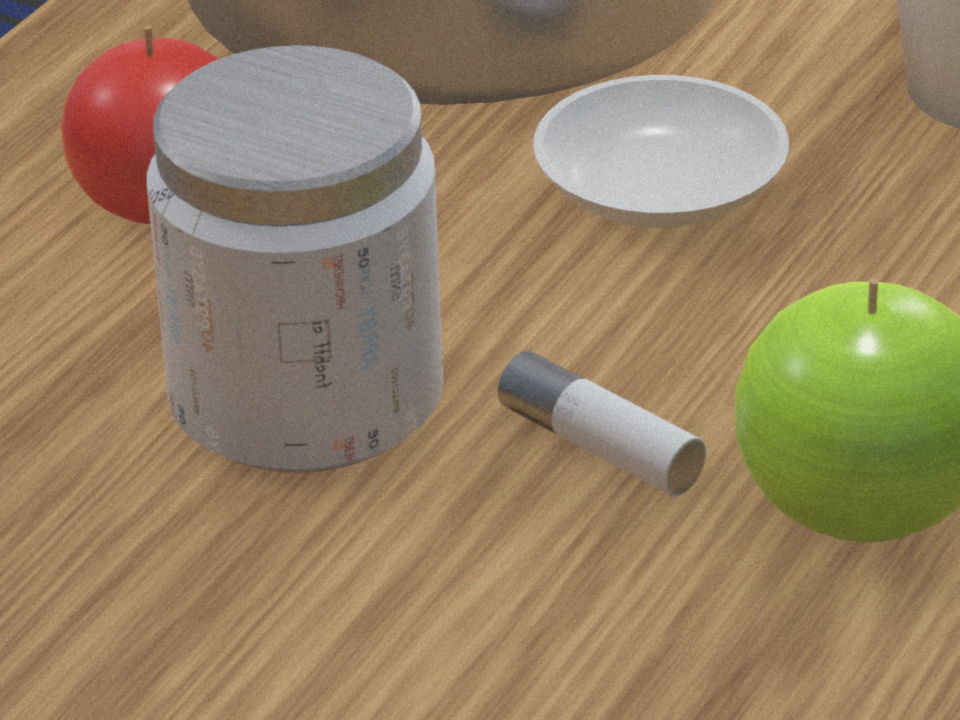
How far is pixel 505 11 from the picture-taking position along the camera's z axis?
45.39 inches

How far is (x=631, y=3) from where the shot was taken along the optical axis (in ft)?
3.849

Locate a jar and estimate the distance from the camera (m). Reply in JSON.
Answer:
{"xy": [296, 258], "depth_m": 0.962}

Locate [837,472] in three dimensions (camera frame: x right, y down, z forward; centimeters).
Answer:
(9.6, 3.0, 94.3)

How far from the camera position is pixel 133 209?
43.21 inches

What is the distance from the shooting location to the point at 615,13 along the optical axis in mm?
1171

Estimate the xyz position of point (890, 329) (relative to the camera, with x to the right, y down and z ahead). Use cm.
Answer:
(11.1, -0.8, 94.8)

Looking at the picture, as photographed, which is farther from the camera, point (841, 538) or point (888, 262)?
point (888, 262)

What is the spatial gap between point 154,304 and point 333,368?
116 mm

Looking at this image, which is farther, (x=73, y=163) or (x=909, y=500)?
(x=73, y=163)

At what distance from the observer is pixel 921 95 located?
1158 millimetres

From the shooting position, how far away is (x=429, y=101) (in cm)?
117.3

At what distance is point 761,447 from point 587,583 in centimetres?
6.2

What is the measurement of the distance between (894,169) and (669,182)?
74mm

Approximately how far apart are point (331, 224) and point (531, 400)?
92 mm

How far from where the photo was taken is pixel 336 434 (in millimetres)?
999

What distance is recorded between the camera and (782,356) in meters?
0.953
